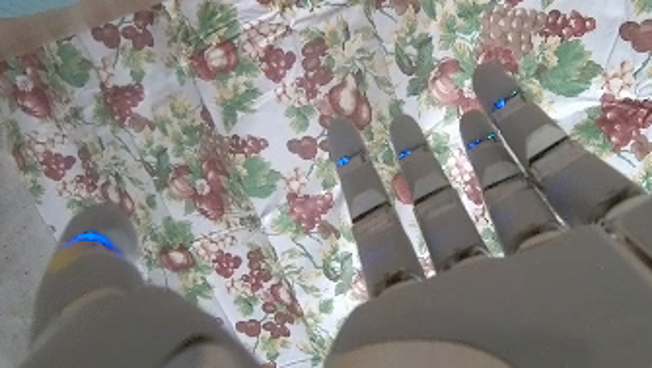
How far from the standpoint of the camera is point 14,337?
0.803m

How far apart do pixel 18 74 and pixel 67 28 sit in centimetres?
22.9

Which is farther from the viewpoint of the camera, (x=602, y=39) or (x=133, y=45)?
(x=133, y=45)

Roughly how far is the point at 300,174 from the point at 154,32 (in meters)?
0.321

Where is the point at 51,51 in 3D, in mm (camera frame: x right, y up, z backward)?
(-450, 207, -828)

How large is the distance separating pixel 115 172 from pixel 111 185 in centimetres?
2.8

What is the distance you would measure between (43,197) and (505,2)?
0.856 metres

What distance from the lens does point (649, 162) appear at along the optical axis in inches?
24.29

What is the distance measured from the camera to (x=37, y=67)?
84.1 centimetres

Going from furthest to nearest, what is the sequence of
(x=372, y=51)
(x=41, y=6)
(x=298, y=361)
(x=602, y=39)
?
1. (x=298, y=361)
2. (x=372, y=51)
3. (x=602, y=39)
4. (x=41, y=6)

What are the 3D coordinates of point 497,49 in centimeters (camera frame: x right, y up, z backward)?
(25.9, 18.5, -60.9)

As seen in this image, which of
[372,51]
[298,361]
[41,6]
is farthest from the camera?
[298,361]

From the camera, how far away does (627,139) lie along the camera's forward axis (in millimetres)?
614

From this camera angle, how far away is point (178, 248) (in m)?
0.926

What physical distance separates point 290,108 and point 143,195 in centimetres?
33.7

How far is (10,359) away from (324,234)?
0.522 metres

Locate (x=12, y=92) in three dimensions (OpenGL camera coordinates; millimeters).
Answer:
(-528, 147, -863)

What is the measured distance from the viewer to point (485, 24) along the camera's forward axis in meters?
0.599

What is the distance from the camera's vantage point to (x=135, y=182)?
0.893 meters

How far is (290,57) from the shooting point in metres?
0.759

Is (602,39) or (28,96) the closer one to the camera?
(602,39)

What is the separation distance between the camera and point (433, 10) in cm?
62.7
